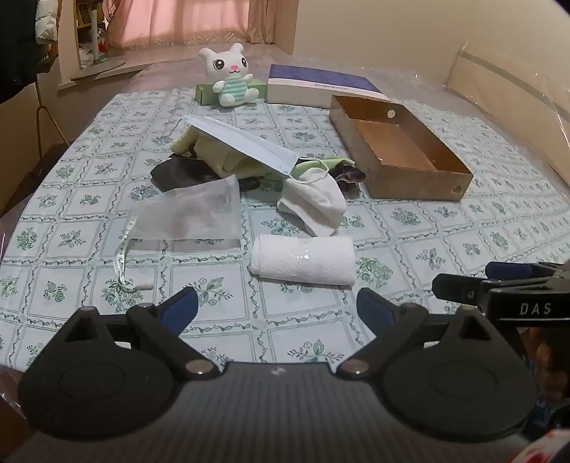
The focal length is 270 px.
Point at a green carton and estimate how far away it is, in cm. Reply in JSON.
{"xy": [203, 94], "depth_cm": 63.3}
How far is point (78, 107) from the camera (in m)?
1.189
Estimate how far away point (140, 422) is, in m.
0.037
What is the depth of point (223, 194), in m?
0.331
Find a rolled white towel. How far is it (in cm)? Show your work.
Position in the image: (303, 260)
Edges: (251, 254), (355, 262)
Size in the image = sqrt((355 - 251)^2 + (262 - 254)^2) = 104 px
Real size ≈ 11.8 cm
Distance from the camera = focal length * real size / size in the image = 270 * 11.8 / 104 = 30.6 cm
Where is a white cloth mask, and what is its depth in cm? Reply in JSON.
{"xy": [315, 205], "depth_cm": 33.7}
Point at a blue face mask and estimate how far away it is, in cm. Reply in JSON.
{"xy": [242, 142], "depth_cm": 35.6}
